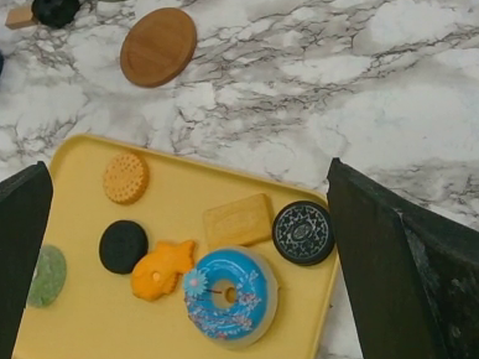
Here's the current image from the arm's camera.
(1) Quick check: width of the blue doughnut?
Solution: Around 6.5 centimetres across.
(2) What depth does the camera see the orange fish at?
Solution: About 39.0 centimetres.
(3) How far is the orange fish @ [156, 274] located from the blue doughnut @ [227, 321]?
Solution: It comes to 8.0 centimetres.
